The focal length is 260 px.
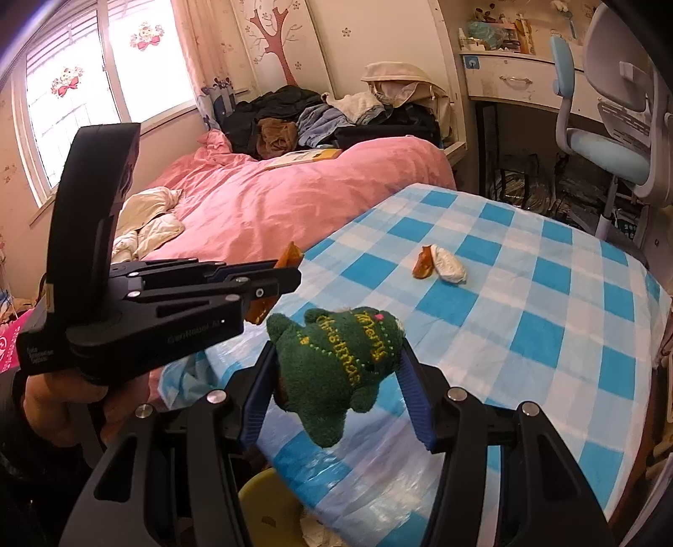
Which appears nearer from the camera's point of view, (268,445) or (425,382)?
(425,382)

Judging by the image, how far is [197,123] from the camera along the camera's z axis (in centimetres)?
112.1

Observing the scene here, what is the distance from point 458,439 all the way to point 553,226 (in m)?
0.425

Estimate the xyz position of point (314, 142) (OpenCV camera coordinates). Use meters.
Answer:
(-0.079, -0.517, 0.849)

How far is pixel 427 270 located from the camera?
29.9 centimetres

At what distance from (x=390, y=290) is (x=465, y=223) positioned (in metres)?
0.182

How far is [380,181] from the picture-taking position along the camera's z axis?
1.648ft

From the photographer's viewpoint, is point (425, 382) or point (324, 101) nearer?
point (425, 382)

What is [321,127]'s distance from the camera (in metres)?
0.856

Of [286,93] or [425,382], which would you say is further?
[286,93]

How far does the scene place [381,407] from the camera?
19.7cm

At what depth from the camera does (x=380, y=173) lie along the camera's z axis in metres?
0.514

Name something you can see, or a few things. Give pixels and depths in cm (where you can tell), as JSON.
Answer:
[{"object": "yellow container", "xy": [269, 509]}, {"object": "green plush toy", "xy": [343, 362], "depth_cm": 9.4}]

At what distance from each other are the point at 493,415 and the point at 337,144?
86.2 cm

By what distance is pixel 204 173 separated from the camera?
0.961 m

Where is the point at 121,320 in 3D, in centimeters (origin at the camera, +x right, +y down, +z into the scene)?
(-8.4, 1.5, 7.4)

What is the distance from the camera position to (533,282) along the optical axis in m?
0.246

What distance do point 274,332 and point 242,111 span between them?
157.0 centimetres
